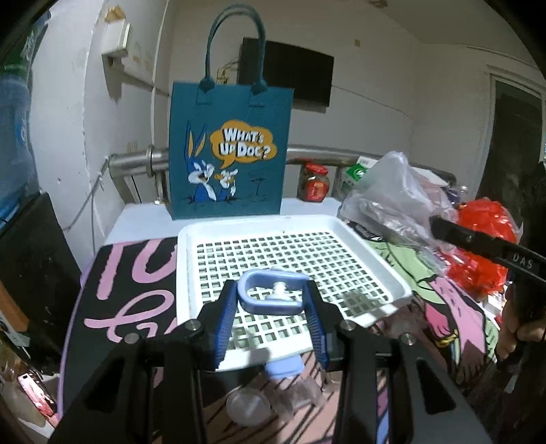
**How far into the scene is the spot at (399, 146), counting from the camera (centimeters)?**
196.1 centimeters

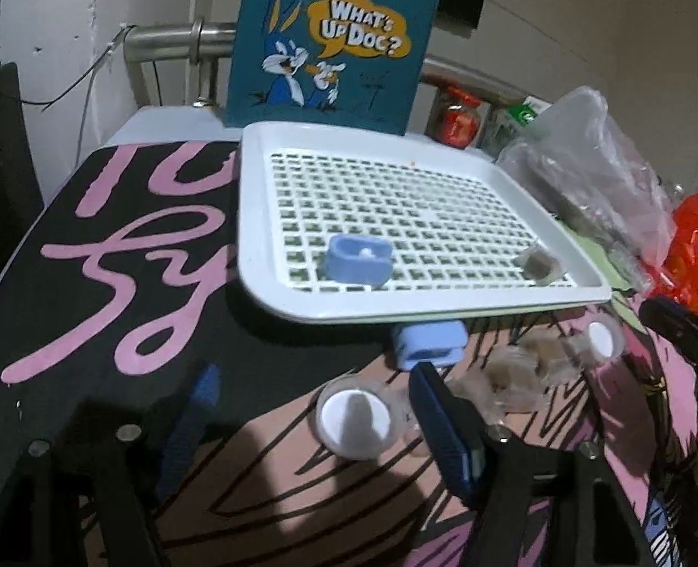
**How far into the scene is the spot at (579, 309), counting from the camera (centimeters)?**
27.0 centimeters

